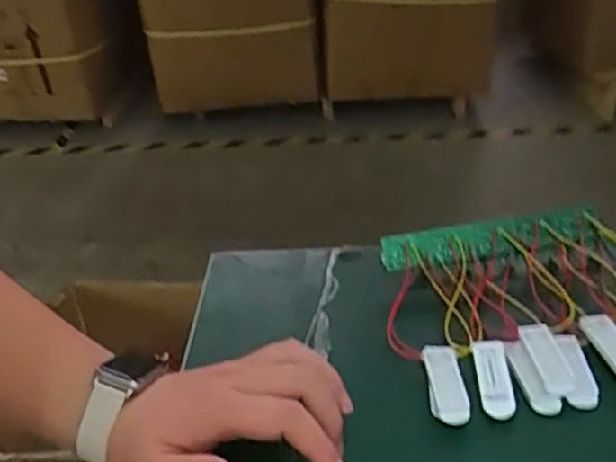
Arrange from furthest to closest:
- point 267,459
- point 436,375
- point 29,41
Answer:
point 29,41, point 436,375, point 267,459

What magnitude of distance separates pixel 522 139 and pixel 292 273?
2171 mm

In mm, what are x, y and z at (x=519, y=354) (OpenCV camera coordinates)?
(142, 83, 472)

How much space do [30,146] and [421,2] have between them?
153.8cm

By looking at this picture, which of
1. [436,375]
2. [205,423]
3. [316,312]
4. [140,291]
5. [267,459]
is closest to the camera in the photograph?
[205,423]

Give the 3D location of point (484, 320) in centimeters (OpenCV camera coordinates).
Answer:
(12.5, 6.4, 50.0)

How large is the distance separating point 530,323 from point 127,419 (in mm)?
278

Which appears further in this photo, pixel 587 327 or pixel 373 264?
pixel 373 264

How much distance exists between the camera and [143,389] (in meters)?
0.41

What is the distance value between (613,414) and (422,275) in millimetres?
170

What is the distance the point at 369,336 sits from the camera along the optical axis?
501 millimetres

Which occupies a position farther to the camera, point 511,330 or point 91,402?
point 511,330

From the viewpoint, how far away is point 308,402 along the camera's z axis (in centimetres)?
37.8

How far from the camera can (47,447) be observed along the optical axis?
65.6 cm

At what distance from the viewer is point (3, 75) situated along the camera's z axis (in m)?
2.43

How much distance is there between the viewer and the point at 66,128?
2537 millimetres

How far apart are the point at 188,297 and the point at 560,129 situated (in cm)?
202.6

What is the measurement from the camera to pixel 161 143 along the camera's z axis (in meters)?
2.52

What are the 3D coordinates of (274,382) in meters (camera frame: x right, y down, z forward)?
(-0.018, 0.084, 0.387)

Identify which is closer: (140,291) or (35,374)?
(35,374)

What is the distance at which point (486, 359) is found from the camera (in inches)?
18.01

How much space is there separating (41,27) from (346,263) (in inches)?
82.43

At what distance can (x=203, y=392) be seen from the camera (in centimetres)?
38.7
